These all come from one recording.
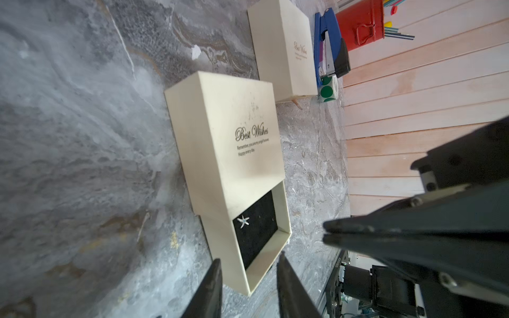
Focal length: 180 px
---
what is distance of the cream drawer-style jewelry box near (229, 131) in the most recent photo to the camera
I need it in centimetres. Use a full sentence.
The photo places the cream drawer-style jewelry box near (229, 131) in the most recent photo at a depth of 10.4 centimetres.
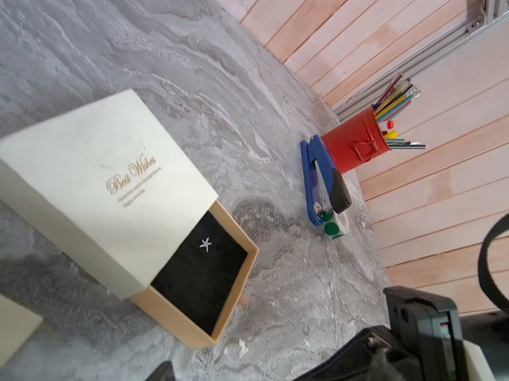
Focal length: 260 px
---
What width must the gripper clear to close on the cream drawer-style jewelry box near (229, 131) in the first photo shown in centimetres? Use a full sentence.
The breadth of the cream drawer-style jewelry box near (229, 131) in the first photo shown is about 7.9 centimetres.
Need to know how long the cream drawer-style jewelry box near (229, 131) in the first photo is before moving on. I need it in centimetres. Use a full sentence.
The actual length of the cream drawer-style jewelry box near (229, 131) in the first photo is close to 14.1 centimetres.
